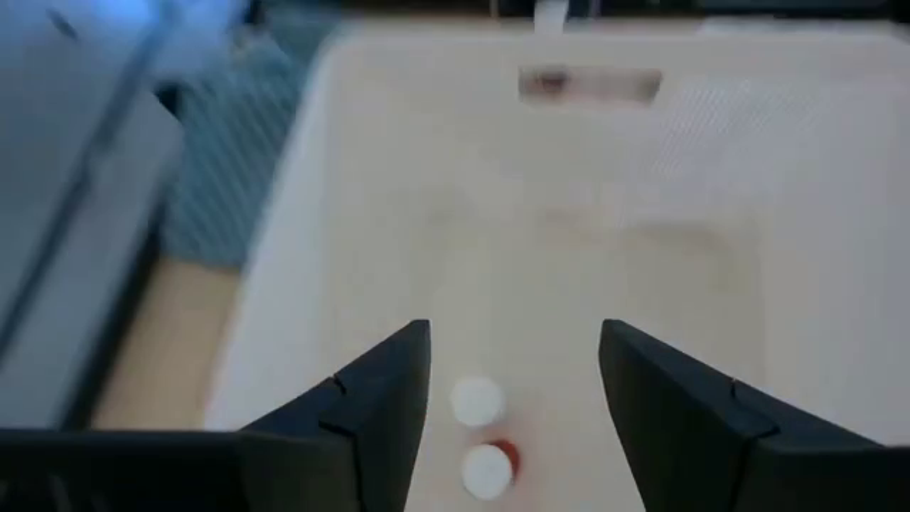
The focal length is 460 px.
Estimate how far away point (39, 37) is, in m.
2.080
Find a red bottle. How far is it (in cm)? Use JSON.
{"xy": [486, 470], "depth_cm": 27.6}
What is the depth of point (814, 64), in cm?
24.3
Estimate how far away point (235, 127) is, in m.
0.462
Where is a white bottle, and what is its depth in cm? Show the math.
Pixel: (477, 403)
Edges: (453, 406), (504, 396)
Size in the image = √((504 - 453)² + (406 - 396)²) = 52 px
Real size ≈ 3.6 cm
Depth = focal length × real size / size in the image = 460 × 3.6 / 52 = 31.8 cm
